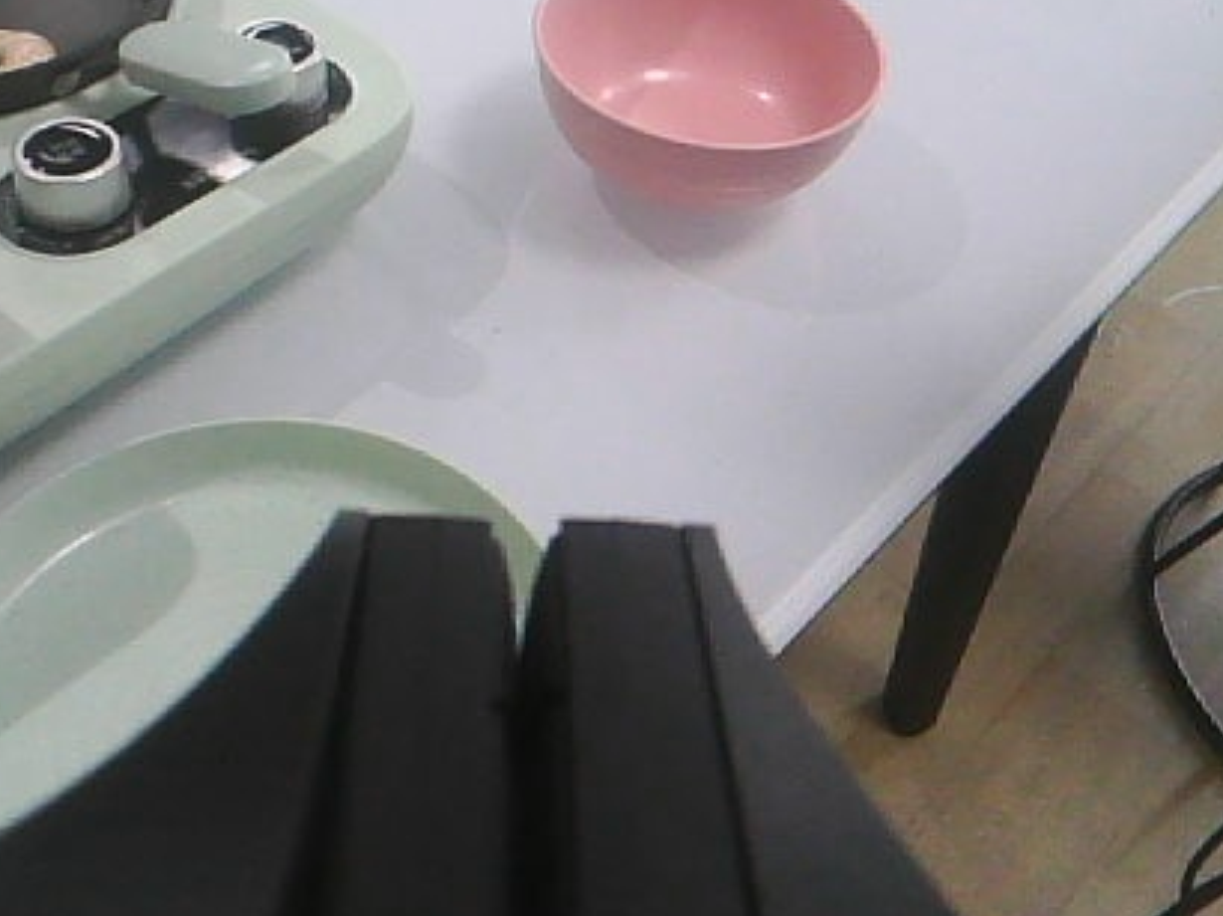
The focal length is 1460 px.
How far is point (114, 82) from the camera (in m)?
0.505
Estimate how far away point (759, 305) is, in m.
0.543
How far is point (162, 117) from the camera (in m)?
0.494
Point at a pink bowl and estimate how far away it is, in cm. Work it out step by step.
Position in the image: (708, 76)
Endpoints: (541, 76), (881, 76)
Size in pixels = 881 − 541 = 340 px
True size ≈ 13.2 cm
Depth = focal length × true size / size in pixels = 1460 × 13.2 / 340 = 56.7 cm
